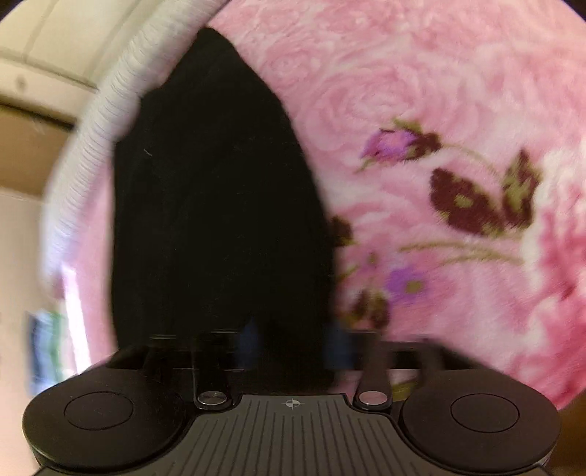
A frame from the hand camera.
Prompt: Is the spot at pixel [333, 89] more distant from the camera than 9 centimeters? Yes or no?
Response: yes

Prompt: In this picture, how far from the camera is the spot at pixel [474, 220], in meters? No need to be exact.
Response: 0.12 meters

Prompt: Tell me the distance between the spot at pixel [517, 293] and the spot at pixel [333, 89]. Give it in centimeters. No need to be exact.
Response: 20 centimeters

